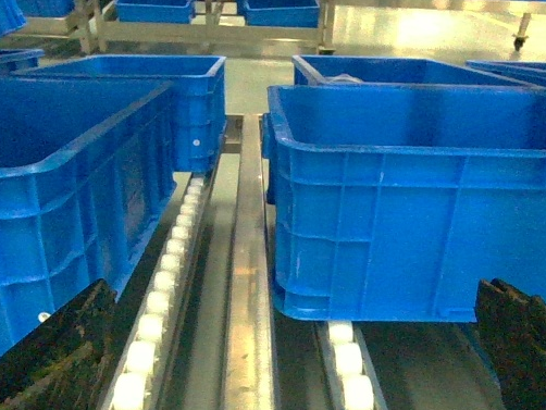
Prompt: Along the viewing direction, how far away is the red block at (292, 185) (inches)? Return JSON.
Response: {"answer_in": null}

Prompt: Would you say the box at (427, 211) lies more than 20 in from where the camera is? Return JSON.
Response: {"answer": false}

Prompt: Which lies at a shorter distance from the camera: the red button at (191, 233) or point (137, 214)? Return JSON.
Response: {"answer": null}

